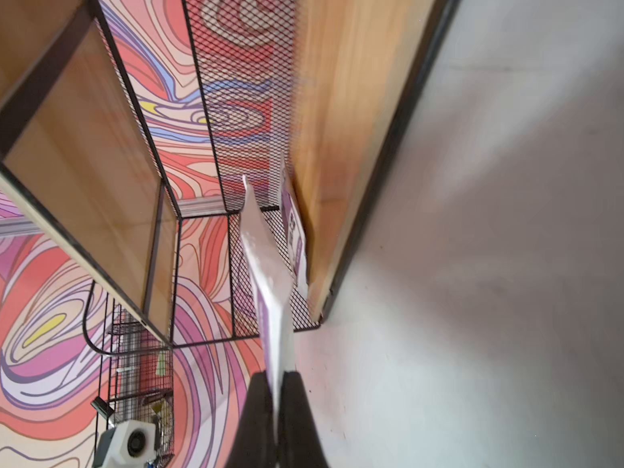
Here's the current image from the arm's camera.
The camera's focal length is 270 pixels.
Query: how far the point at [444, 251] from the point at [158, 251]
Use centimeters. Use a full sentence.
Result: The 3D distance between the point at [444, 251] and the point at [158, 251] comes to 24.5 centimeters.
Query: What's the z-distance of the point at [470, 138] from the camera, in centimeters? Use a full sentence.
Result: The point at [470, 138] has a depth from the camera of 9.1 centimeters.
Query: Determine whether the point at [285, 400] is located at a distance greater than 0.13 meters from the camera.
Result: no
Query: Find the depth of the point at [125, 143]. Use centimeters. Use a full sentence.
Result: The point at [125, 143] sits 20.2 centimeters from the camera.
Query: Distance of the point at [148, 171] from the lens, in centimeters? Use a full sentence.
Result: The z-distance from the camera to the point at [148, 171] is 25.0 centimeters.
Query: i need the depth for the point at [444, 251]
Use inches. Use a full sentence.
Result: Seen from the camera, the point at [444, 251] lies at a depth of 4.2 inches.
